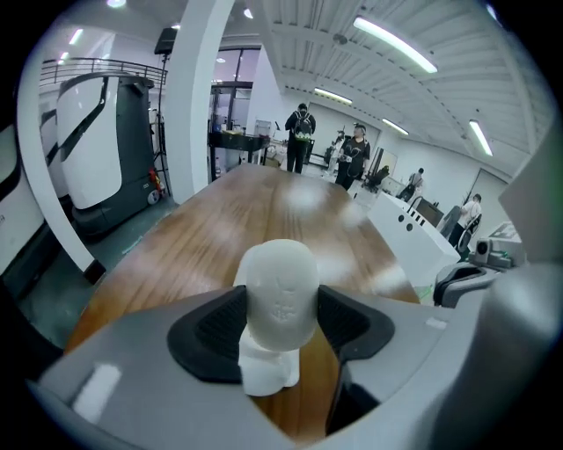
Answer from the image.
Prompt: When you look at this photo, can you tell me which of the two, the point at (x=252, y=175) or the soap seen at (x=279, y=295), is positioned farther away from the camera that took it?
Response: point at (x=252, y=175)

Prompt: So how far is the point at (x=288, y=344) from the soap seen at (x=279, y=295)? [centimetres] Leave out the unit.
Response: 4.4

Prompt: I need to know which is nearer the camera, the point at (x=341, y=234) or the point at (x=389, y=274).
Response: point at (x=389, y=274)

Prompt: From where this photo was taken, how far away is the point at (x=288, y=344)? [centimetres] Leave out the unit.
Response: 8.1

Prompt: Can you see whether the point at (x=194, y=136) or the point at (x=311, y=261) is farther from the camera?
Response: point at (x=194, y=136)

Prompt: Estimate the distance between the camera and the point at (x=296, y=154). [centimetres] Leave out the unit.
Response: 274.4

Prompt: Straight-line distance, the point at (x=296, y=154) to the point at (x=341, y=234)? [centimetres] Leave out the unit.
Response: 287.7

Prompt: Please give distance of the point at (x=389, y=274) from the point at (x=252, y=175). [centimetres] Leave out the unit.
Response: 58.8

